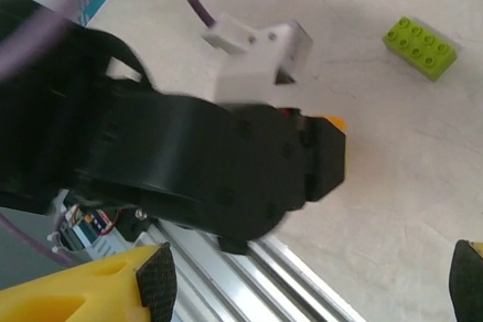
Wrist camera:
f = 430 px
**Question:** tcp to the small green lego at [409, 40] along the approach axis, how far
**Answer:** 32 centimeters

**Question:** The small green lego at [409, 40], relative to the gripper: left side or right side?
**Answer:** right

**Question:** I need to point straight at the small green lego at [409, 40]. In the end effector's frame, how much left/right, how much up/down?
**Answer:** right: 10 centimeters, then down: 5 centimeters

